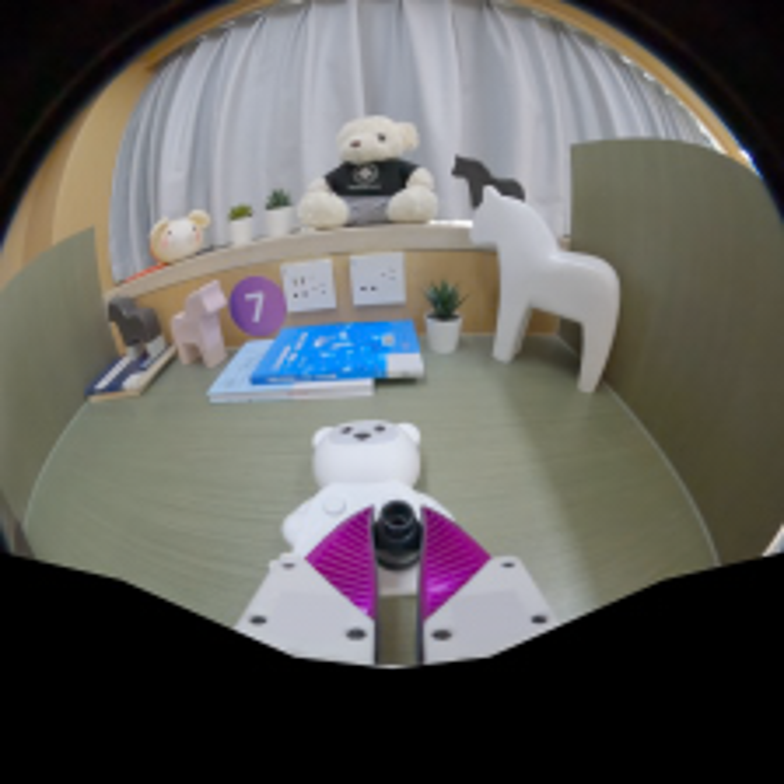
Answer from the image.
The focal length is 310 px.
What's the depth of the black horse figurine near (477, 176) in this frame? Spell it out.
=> Four hundred forty-four millimetres.
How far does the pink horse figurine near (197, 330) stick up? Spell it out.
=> One hundred thirty-three millimetres.
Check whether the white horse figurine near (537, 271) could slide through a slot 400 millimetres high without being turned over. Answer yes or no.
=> Yes.
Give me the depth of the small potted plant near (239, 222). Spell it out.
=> Five hundred twenty-two millimetres.
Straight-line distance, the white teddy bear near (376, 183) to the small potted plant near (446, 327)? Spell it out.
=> Two hundred ninety-one millimetres.
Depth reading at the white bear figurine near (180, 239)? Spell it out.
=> Four hundred sixty-eight millimetres.
